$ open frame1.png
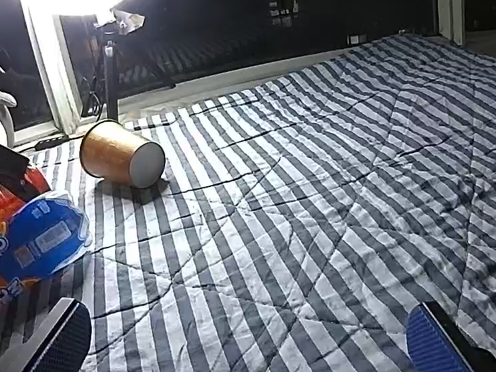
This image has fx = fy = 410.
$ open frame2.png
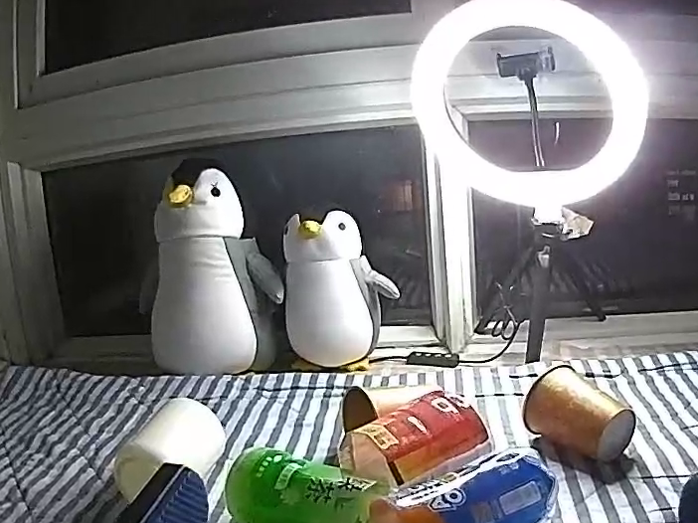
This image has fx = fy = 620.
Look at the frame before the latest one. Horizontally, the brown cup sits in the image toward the left.
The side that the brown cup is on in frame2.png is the right.
